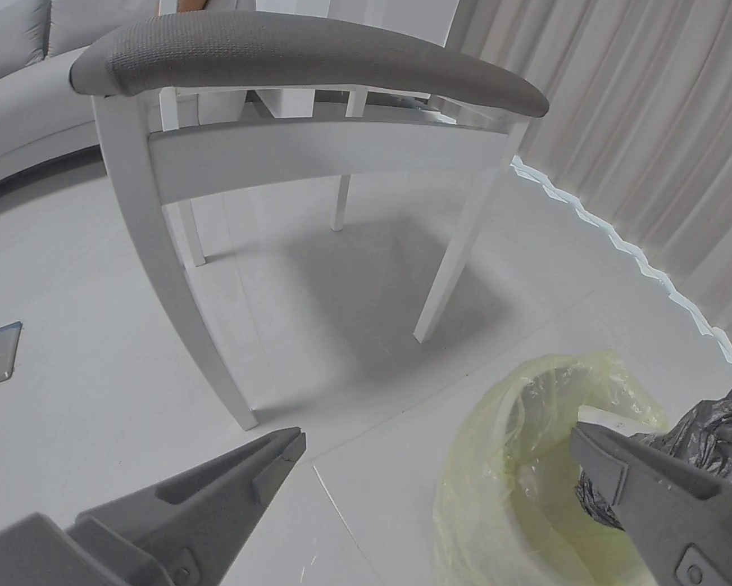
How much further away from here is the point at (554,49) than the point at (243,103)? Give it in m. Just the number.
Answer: 0.145
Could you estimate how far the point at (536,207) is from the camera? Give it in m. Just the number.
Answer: 1.091
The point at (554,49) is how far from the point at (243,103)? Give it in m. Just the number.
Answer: 1.499
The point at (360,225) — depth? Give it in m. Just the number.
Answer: 0.779
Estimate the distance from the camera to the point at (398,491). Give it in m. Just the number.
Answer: 0.366
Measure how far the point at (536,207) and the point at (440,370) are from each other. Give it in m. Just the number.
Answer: 0.986
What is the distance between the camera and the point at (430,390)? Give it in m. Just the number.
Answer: 0.479
